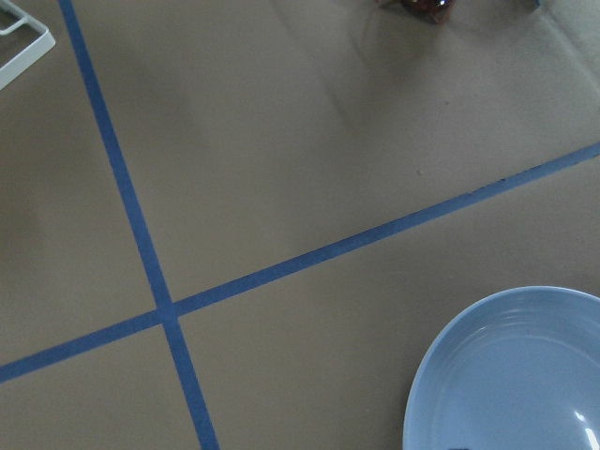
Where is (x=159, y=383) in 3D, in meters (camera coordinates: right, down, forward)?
(-0.085, 0.095, 0.264)

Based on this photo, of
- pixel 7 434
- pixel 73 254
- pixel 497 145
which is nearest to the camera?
pixel 7 434

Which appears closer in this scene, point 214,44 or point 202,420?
point 202,420

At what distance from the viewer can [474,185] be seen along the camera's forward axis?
0.33 metres

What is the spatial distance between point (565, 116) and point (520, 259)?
0.451 ft

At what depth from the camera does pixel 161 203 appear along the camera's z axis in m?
0.30

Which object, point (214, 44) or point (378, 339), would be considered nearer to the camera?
point (378, 339)

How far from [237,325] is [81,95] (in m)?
0.21

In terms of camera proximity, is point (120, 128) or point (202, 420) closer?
point (202, 420)

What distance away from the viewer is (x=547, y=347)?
28.5 centimetres

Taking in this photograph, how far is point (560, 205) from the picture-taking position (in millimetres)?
329

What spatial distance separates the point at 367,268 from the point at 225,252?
0.10m

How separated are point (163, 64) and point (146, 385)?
239 mm

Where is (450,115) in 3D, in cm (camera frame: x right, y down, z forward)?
(12.0, -9.0, 34.9)

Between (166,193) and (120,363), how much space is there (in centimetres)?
11.5

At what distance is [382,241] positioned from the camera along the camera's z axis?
1.011 feet

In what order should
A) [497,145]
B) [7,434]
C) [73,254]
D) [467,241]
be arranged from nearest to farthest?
1. [7,434]
2. [73,254]
3. [467,241]
4. [497,145]

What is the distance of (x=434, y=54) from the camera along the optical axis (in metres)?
0.37

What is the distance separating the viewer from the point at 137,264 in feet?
0.94

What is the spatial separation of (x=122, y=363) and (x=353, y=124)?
0.23m

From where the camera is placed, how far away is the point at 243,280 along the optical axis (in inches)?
11.41

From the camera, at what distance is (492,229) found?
318mm

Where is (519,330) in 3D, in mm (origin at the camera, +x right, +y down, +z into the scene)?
(143, 67, 284)
